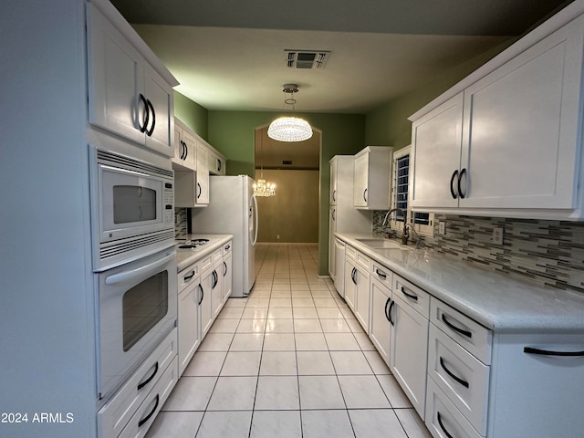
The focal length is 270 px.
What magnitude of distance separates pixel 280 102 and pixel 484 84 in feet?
9.88

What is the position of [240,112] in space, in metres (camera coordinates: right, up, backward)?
(-0.87, 1.79, -4.57)

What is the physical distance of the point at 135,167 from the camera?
4.08 feet

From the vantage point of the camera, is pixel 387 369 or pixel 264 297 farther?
pixel 264 297

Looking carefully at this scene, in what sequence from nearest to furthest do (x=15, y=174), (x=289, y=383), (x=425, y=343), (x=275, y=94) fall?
(x=15, y=174) → (x=425, y=343) → (x=289, y=383) → (x=275, y=94)

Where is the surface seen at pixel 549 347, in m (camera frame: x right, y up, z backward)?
(0.99, -0.49, -1.04)

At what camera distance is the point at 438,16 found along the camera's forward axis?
193 centimetres

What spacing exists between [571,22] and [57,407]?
7.90 feet

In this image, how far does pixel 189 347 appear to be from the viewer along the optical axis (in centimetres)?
209

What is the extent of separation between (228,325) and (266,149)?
5.77m

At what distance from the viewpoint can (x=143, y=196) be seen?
135cm

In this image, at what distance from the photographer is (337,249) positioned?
13.3ft

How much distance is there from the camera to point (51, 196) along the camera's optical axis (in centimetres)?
98

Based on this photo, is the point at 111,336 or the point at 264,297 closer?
the point at 111,336

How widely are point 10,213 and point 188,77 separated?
2597 mm

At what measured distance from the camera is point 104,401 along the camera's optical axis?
1.08 m

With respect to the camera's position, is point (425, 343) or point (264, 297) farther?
point (264, 297)

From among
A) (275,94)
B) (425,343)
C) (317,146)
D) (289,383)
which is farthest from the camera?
(317,146)

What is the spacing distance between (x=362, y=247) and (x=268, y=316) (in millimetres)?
1398

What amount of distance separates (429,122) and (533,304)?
4.65 ft

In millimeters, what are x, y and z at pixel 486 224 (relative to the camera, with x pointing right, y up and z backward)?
(1347, -35, -1871)

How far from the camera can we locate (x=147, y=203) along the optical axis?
4.54 ft

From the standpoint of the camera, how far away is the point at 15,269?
3.23 ft
